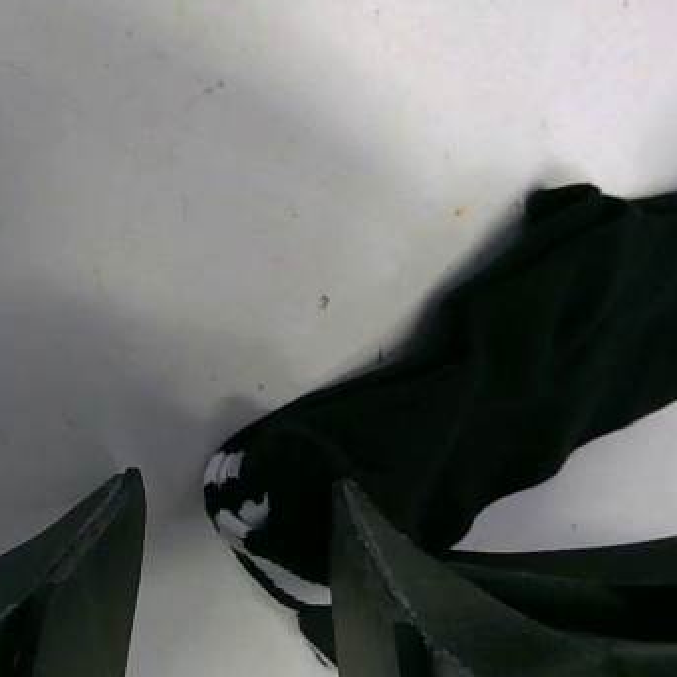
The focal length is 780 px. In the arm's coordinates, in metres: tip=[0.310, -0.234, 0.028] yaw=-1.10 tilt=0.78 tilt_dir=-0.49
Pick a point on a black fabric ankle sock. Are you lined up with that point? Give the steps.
Black fabric ankle sock: at (618, 306)
Going straight down, the gripper lands at: (180, 455)
Offset right in the image ≈ 0.137 m
Offset up in the image ≈ 0.008 m
Image right, in the arm's axes = (cos(yaw), sin(yaw)) = (cos(-1.10), sin(-1.10)) = (0.454, -0.891)
Image up, in the arm's axes = (-sin(yaw), cos(yaw)) = (0.891, 0.454)
Move = offset right · image right + offset up · image up = 0.137 · (0.454, -0.891) + 0.008 · (0.891, 0.454) = (0.069, -0.118) m
Target = tip + move = (0.310, -0.234) + (0.069, -0.118) = (0.379, -0.352) m
Length of the move = √(0.069² + (-0.118)²) = 0.137 m
Lined up (within 0.02 m)? 0.137 ≥ 0.02, so no
